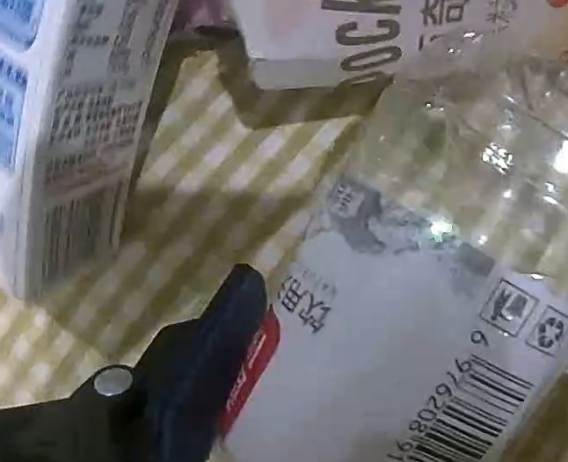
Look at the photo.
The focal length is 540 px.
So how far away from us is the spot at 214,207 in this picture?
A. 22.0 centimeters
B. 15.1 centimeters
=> B
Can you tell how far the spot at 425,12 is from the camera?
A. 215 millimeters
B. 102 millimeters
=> B
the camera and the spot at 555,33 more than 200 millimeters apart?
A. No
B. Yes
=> A
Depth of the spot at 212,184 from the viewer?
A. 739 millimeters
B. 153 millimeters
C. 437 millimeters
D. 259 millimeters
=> B
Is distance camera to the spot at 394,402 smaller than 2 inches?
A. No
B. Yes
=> A
